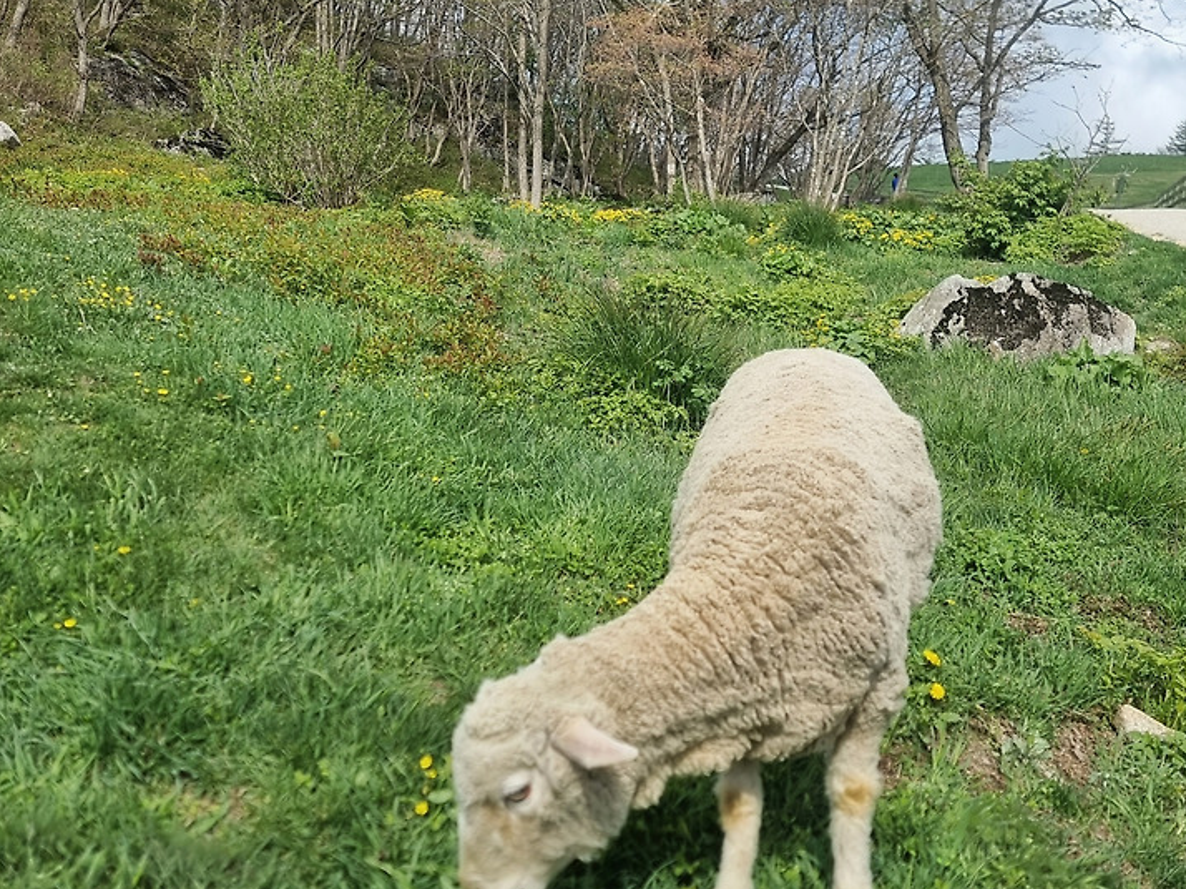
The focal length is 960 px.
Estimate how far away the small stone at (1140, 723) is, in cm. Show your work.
Edges: (1116, 710), (1170, 738)
Actual size ≈ 24.8 cm
Size in pixels = √((1170 - 1116)² + (738 - 710)²) = 61 px
Distance = focal length · actual size / size in pixels = 960 · 24.8 / 61 = 390.3 cm
